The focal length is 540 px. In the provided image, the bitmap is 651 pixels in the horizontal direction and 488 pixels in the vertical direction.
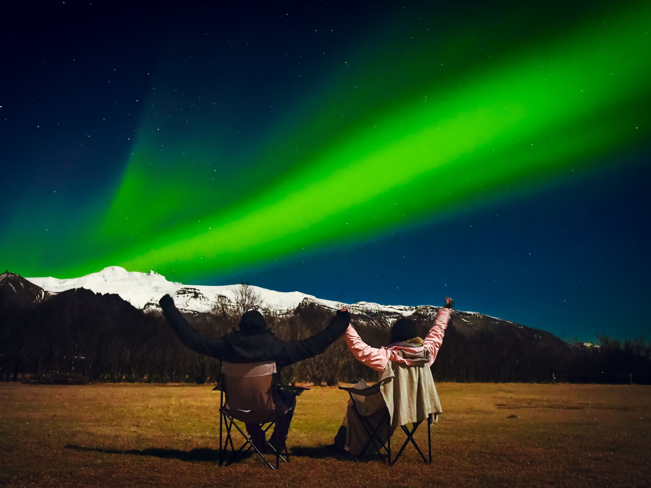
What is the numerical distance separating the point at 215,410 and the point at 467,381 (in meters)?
56.4

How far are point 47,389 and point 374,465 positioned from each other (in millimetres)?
27044

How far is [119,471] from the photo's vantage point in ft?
18.4

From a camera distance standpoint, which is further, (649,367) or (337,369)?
(649,367)

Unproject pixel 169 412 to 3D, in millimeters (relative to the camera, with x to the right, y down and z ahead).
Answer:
(-4121, 4452, 14070)

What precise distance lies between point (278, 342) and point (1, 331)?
174 ft

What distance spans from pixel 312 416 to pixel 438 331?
8.02m

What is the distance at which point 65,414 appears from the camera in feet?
40.9

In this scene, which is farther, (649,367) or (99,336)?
(649,367)

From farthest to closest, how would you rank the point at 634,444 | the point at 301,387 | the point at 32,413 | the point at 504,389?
the point at 504,389, the point at 32,413, the point at 634,444, the point at 301,387

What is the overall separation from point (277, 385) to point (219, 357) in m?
0.73

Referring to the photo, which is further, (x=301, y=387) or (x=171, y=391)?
(x=171, y=391)

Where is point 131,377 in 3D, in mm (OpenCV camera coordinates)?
(-18613, 12907, 51222)

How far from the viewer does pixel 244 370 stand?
5887 millimetres

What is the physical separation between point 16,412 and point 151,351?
43.8 m

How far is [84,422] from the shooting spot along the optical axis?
428 inches

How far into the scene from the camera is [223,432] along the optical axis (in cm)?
980

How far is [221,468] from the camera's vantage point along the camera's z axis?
19.2 ft

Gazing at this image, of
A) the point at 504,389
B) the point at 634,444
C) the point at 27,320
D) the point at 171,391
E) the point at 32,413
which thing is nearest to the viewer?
the point at 634,444

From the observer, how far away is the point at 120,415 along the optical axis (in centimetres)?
1274

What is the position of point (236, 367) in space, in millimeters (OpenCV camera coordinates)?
(-982, 1370, 5908)

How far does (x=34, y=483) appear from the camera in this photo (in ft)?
16.1

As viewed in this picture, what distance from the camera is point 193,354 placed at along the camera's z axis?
46044 mm
